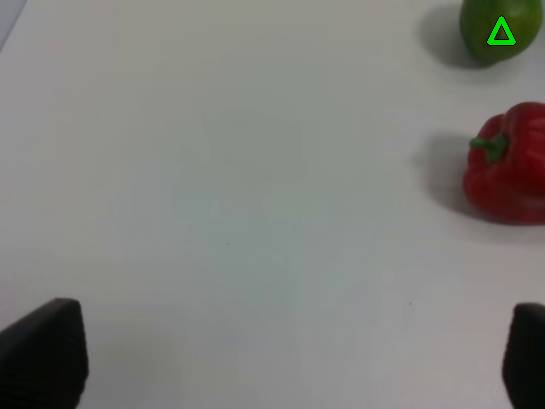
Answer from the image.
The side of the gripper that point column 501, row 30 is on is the right.
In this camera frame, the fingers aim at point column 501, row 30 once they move up.
